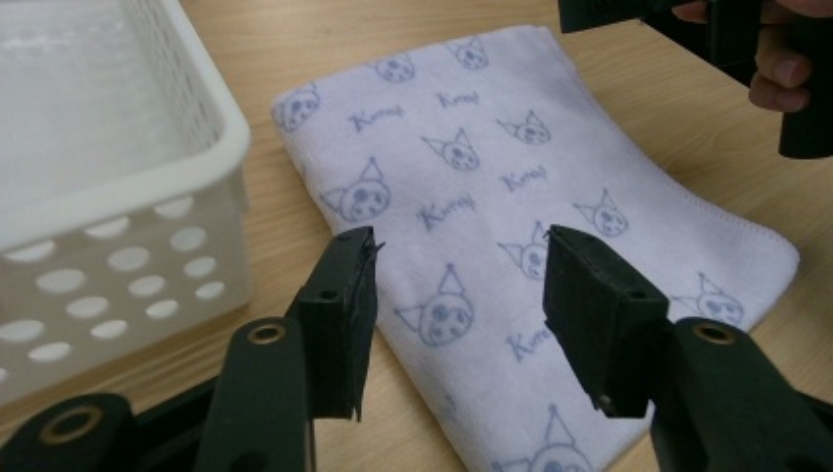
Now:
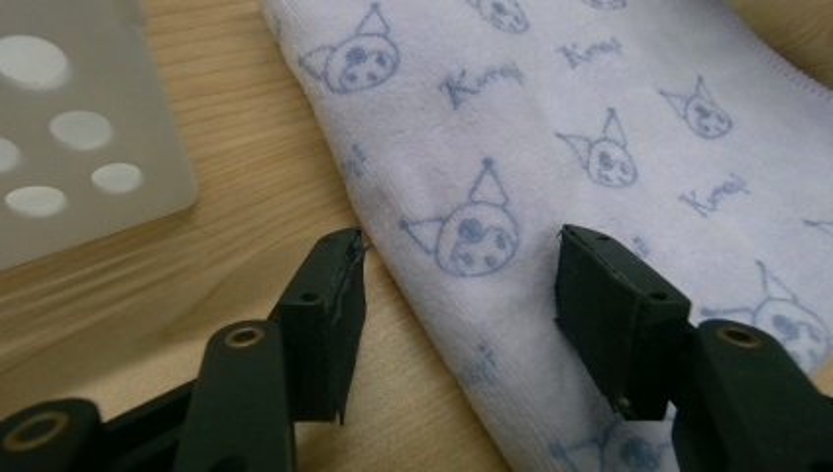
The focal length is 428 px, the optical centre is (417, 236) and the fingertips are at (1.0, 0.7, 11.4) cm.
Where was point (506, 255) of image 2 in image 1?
[464, 326]
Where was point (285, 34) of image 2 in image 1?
[310, 176]
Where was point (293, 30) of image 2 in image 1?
[316, 175]
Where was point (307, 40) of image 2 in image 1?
[326, 183]
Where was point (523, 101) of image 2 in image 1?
[474, 222]
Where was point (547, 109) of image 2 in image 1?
[491, 225]
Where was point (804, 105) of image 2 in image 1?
[680, 207]
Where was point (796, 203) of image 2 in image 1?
[669, 283]
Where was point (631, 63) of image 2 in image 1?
[553, 185]
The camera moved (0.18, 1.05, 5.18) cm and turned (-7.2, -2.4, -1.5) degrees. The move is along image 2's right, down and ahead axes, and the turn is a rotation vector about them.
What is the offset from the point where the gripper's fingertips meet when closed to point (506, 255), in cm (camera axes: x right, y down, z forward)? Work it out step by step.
Match in image 1: (464, 326)
Lens distortion: small
With the camera's turn undone = (464, 326) rotated by (7.2, 2.4, 1.5) degrees = (480, 273)
Shift in x = 480 - 506 = -26 px
Pixels from centre = 480 - 417 = 63 px
Depth = (focal length · move right - pixels from centre · move ahead) / shift = (428 · 0.18 - 63 · 5.18) / (-26) = (77.04 - 326.34) / (-26) = -249.3 / (-26) = 9.6 cm
Right of the camera = (x - centre x) · depth / focal length = (506 - 417) · 9.6 / 428 = 2.0 cm
Down from the camera = (y - centre y) · depth / focal length = (255 - 236) · 9.6 / 428 = 0.4 cm
From the fingertips = (right, down, depth) - fingertips = (2.0, 0.4, 9.6) - (1.0, 0.7, 11.4) = (1.0, -0.3, -1.8) cm
Between the fingers? yes
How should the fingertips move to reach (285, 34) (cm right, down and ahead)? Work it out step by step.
Match in image 1: (310, 176)
Lens distortion: small
With the camera's turn undone = (310, 176) rotated by (7.2, 2.4, 1.5) degrees = (329, 118)
Shift in y = 118 - 34 = 84 px
Pixels from centre = 118 - 236 = -118 px
Depth = (focal length · move down - pixels from centre · move ahead) / shift = (428 · 1.05 - (-118) · 5.18) / 84 = (449.4 - (-611.24)) / 84 = 1060.64 / 84 = 12.6 cm
Right of the camera = (x - centre x) · depth / focal length = (285 - 417) · 12.6 / 428 = -3.9 cm
Down from the camera = (y - centre y) · depth / focal length = (34 - 236) · 12.6 / 428 = -5.9 cm
From the fingertips = (right, down, depth) - fingertips = (-3.9, -5.9, 12.6) - (1.0, 0.7, 11.4) = (-4.9, -6.6, 1.2) cm
Between the fingers? no
